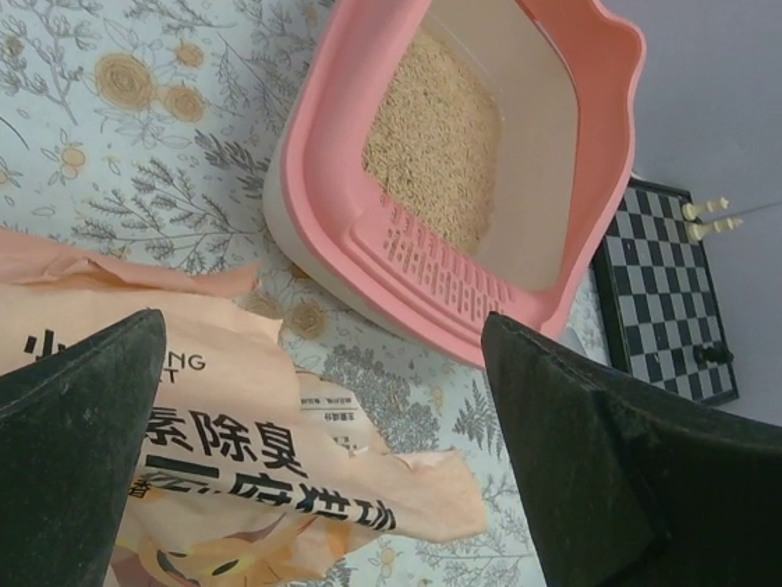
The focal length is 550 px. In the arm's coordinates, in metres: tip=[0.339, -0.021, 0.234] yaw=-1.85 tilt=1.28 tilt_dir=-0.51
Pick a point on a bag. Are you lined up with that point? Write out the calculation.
Bag: at (243, 437)
Going straight down, the gripper lands at: (191, 361)
Offset right in the image ≈ 0.018 m
Offset up in the image ≈ -0.029 m
Image right, in the arm's axes = (cos(yaw), sin(yaw)) = (cos(-1.85), sin(-1.85)) = (-0.276, -0.961)
Image up, in the arm's axes = (-sin(yaw), cos(yaw)) = (0.961, -0.276)
Move = offset right × image right + offset up × image up = 0.018 × (-0.276, -0.961) + (-0.029) × (0.961, -0.276) = (-0.033, -0.009) m
Goal = tip + move = (0.339, -0.021) + (-0.033, -0.009) = (0.306, -0.030) m
Length of the move = √((-0.033)² + (-0.009)²) = 0.034 m
Lined up (within 0.02 m)? 0.034 ≥ 0.02, so no
